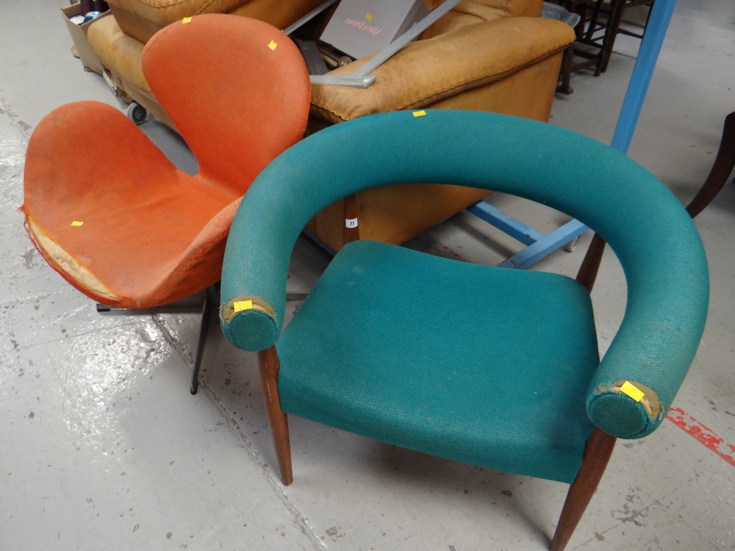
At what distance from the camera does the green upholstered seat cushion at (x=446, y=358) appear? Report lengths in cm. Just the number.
109.4

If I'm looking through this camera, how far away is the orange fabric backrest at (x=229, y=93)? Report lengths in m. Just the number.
1.372

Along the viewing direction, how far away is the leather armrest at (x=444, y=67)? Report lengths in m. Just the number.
1.388

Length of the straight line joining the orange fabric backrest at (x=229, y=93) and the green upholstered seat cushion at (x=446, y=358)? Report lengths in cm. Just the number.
70.1

